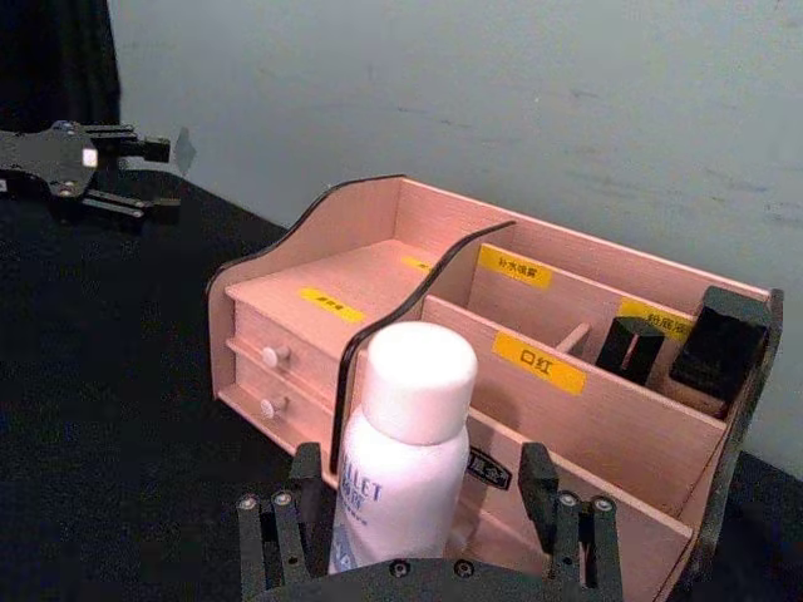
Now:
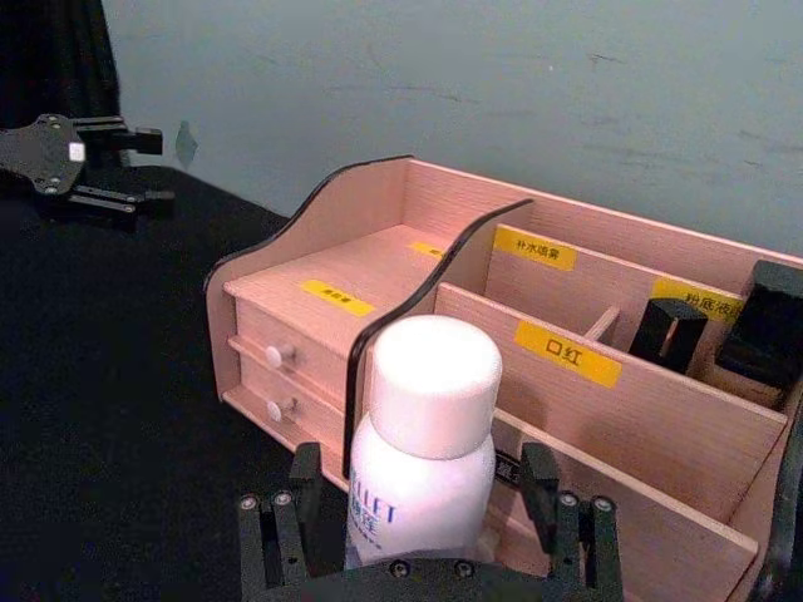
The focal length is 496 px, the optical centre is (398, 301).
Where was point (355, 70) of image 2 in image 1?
[354, 90]
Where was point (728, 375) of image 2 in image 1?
[679, 387]
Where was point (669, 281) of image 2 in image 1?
[633, 302]
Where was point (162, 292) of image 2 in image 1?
[159, 294]
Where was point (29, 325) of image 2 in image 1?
[30, 320]
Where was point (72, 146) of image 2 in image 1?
[85, 151]
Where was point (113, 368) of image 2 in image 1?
[112, 363]
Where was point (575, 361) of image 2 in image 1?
[545, 370]
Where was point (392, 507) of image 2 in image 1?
[378, 486]
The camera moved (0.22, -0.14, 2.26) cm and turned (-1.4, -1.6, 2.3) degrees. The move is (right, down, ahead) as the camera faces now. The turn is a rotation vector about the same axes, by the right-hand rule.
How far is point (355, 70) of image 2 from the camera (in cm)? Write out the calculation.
In image 1: (354, 90)
Lens distortion: small
Without the rotation = (354, 90) rotated by (1.4, 1.6, -2.3) degrees = (359, 78)
Parallax in y = 78 - 70 = 8 px, too small to triangulate
Estimated depth ≈ 50.0 cm
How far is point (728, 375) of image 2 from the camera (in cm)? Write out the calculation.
In image 1: (679, 387)
Lens distortion: small
Without the rotation = (679, 387) rotated by (1.4, 1.6, -2.3) degrees = (700, 364)
Parallax in x = 700 - 728 = -28 px
Pixels from centre = 700 - 398 = 302 px
Depth = (focal length × move right - pixels from centre × move ahead) / parallax = (496 × 0.22 - 302 × 2.26) / (-28) = (109.12 - 682.52) / (-28) = -573.4 / (-28) = 20.5 cm
